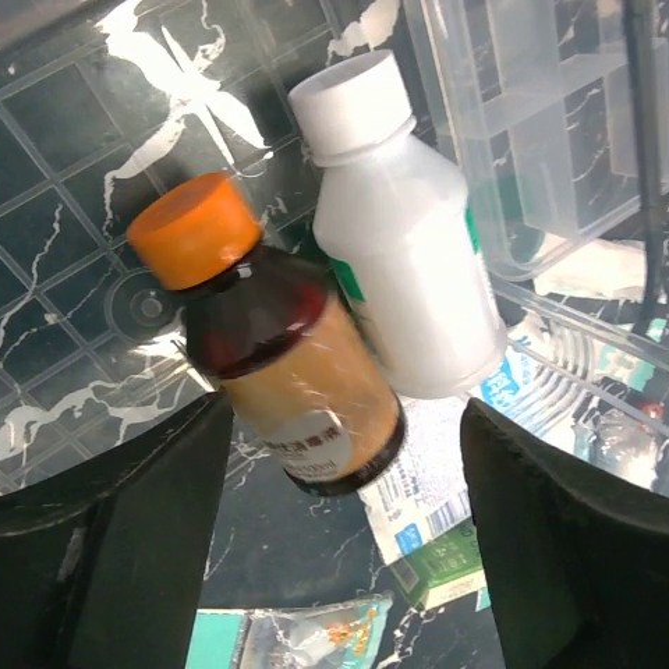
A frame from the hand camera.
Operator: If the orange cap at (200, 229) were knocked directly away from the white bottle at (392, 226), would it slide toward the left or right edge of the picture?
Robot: left
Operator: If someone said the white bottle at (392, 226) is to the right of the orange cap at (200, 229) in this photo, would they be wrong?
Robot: no
